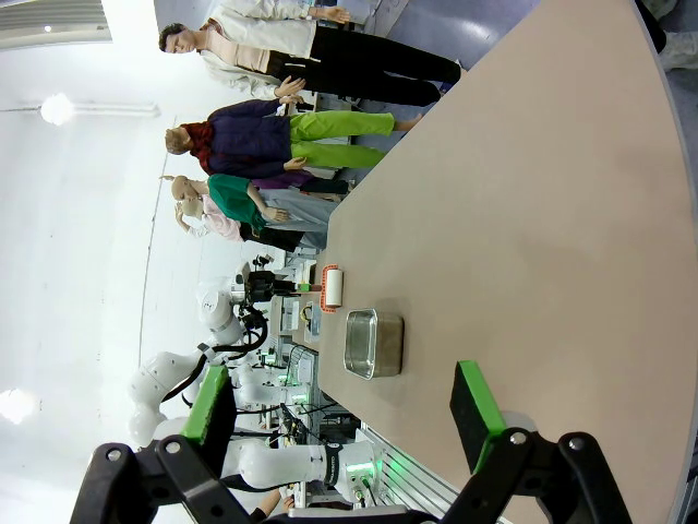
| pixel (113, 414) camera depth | 381.8 cm |
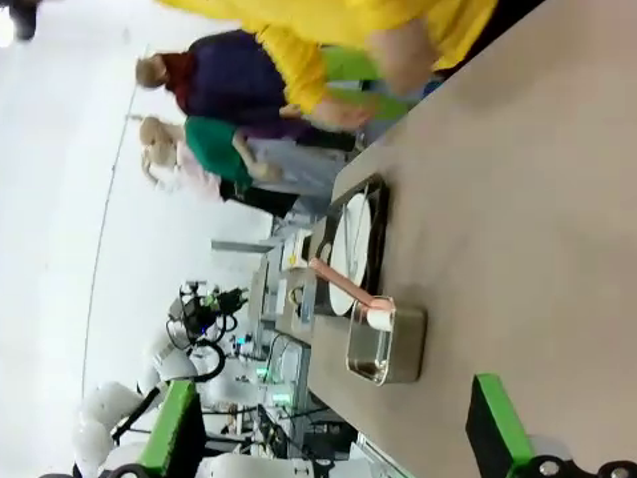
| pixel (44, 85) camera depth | 399.5 cm |
